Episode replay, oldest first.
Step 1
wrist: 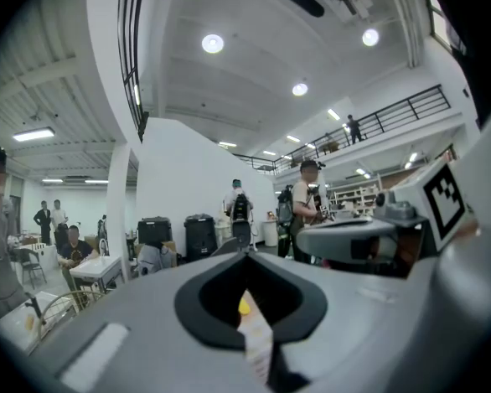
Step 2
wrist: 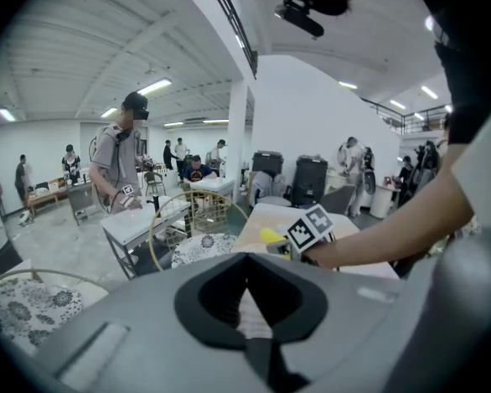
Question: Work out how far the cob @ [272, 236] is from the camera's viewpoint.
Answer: 0.40 metres.

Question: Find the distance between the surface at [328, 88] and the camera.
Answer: 2.00 metres.

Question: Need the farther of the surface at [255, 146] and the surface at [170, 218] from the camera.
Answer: The surface at [255, 146].

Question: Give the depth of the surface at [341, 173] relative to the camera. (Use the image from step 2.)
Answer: 2.35 metres.

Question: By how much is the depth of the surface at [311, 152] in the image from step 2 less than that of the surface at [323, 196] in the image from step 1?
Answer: 1.63 metres.

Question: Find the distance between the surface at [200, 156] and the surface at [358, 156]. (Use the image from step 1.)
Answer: 4.89 metres.

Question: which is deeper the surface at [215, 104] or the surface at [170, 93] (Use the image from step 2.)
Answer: The surface at [215, 104].

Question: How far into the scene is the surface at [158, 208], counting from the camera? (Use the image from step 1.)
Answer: 2.42 metres.

